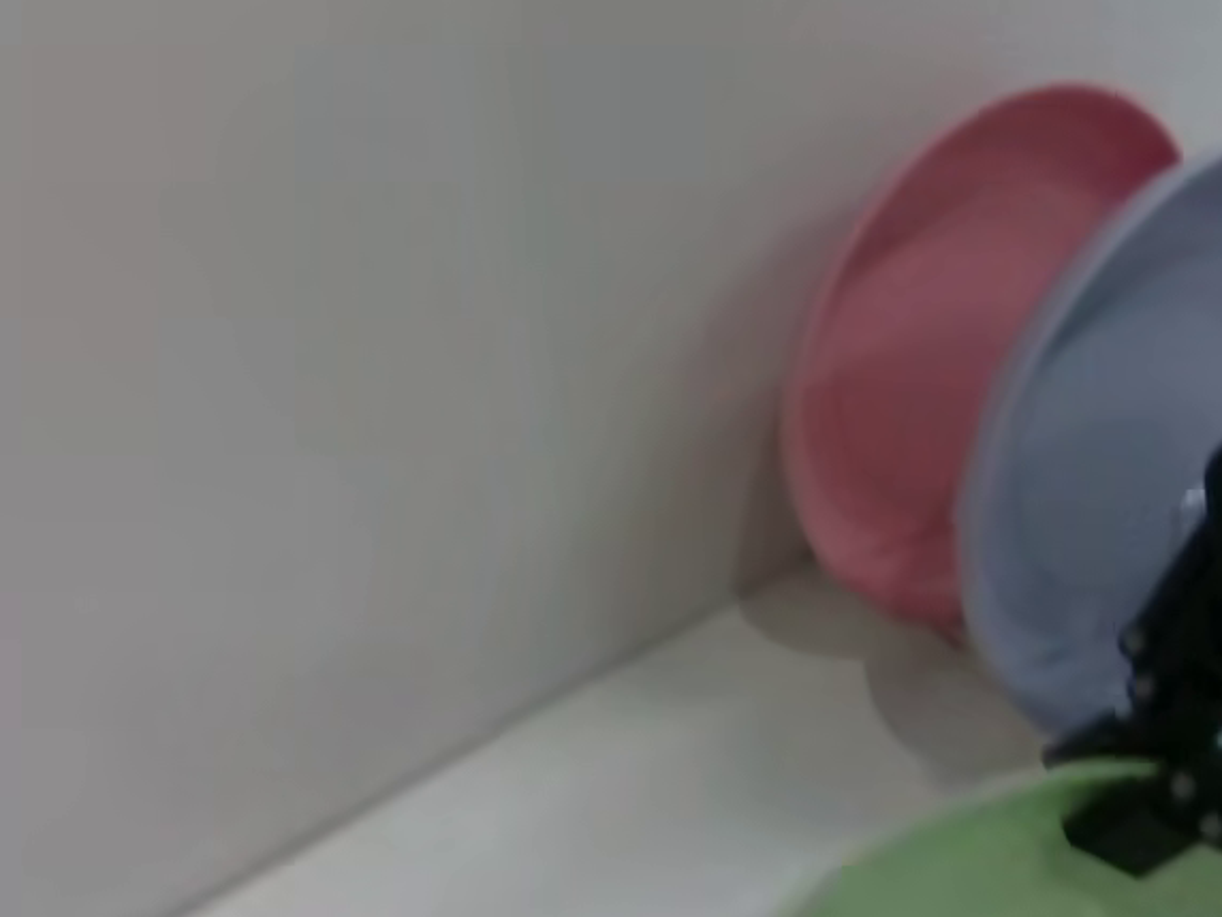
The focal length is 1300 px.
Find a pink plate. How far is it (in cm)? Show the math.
Pixel: (932, 336)
Opposite edges: (836, 573), (1064, 85)
Size in the image = sqrt((1064 - 836)^2 + (573 - 85)^2) = 539 px
True size ≈ 17.3 cm
Depth = focal length * true size / size in the image = 1300 * 17.3 / 539 = 41.7 cm
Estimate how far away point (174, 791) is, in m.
0.41
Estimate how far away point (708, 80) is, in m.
0.40
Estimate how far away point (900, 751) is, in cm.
44.8
